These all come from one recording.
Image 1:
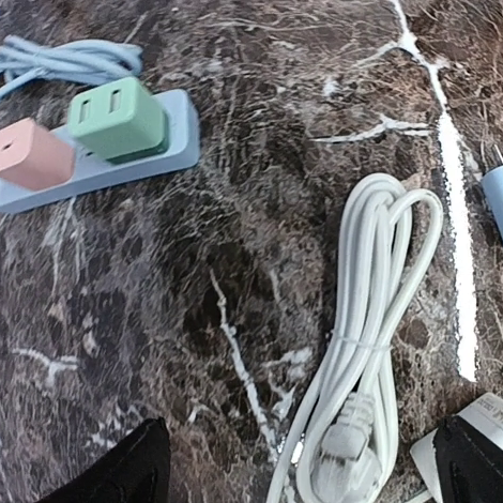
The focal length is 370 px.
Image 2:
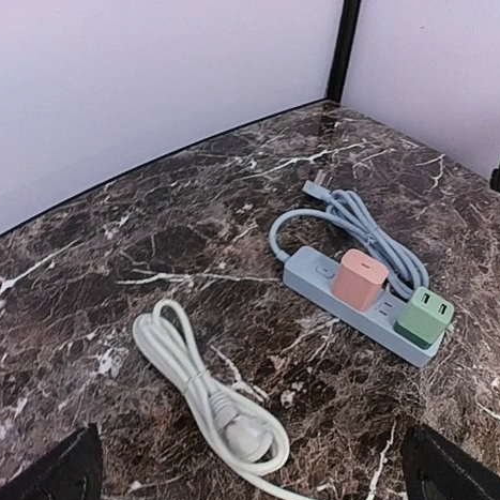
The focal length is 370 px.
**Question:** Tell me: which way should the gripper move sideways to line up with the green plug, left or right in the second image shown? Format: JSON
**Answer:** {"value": "right"}

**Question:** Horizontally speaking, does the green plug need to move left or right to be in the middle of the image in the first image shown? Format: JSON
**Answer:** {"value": "right"}

